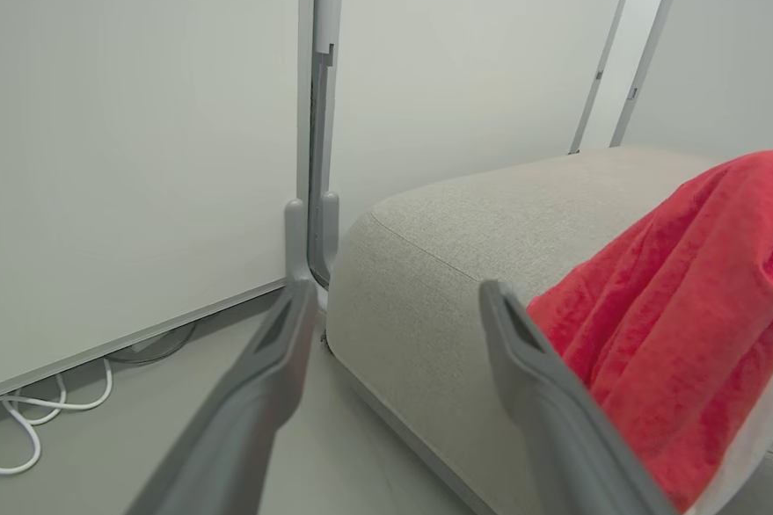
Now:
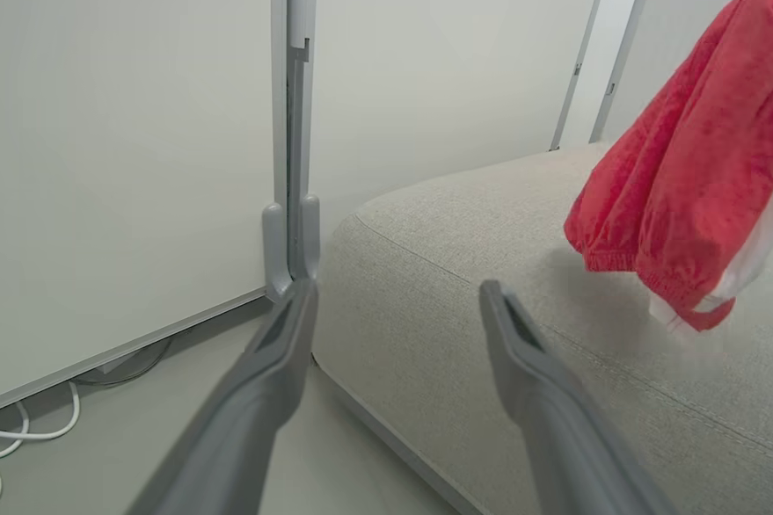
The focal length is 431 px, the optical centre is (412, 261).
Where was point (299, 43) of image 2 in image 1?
[324, 48]
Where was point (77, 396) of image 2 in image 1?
[110, 372]
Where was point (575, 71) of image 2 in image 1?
[597, 76]
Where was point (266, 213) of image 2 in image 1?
[287, 209]
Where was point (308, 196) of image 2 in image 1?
[328, 193]
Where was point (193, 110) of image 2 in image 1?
[224, 110]
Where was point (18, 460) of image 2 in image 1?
[55, 427]
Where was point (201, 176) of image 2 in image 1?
[230, 172]
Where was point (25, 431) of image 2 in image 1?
[62, 402]
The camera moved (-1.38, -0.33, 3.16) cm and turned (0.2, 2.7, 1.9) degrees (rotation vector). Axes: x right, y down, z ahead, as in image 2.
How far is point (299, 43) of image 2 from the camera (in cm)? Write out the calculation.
Match in image 1: (324, 48)
Lens distortion: small
With the camera's turn undone = (324, 48) rotated by (-0.2, -2.7, -1.9) degrees = (296, 51)
Shift in y = 51 − 43 = 8 px, too small to triangulate
Estimated depth ≈ 64.6 cm
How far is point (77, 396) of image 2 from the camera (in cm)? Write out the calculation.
Match in image 1: (110, 372)
Lens distortion: too large to triangulate
Estimated depth ≈ 61.9 cm
